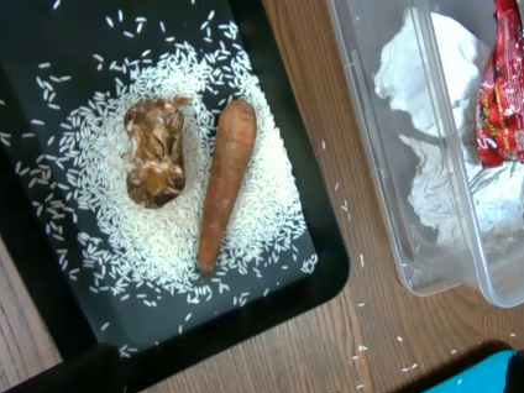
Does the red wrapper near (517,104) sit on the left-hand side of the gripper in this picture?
no
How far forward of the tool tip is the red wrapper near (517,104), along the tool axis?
271 mm or so.
